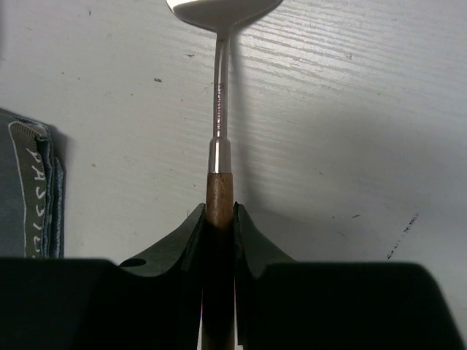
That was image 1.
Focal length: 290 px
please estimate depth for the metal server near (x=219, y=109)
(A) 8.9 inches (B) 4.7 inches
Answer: B
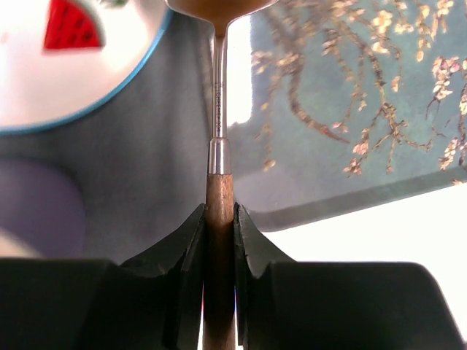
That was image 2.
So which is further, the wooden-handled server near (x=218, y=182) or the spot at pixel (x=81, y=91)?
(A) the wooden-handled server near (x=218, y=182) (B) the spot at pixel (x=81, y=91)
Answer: B
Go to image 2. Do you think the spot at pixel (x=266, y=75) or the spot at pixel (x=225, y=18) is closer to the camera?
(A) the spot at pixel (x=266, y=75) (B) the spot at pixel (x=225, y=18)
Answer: B
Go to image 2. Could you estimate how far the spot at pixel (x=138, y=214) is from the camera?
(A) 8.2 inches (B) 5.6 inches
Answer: A
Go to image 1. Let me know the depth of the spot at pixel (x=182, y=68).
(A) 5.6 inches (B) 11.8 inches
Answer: A
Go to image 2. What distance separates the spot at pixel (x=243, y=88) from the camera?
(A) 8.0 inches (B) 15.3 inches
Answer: A
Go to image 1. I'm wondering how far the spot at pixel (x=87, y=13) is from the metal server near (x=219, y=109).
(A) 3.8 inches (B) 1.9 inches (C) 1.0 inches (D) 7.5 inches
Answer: A
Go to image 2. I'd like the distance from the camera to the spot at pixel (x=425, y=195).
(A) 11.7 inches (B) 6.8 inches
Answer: A
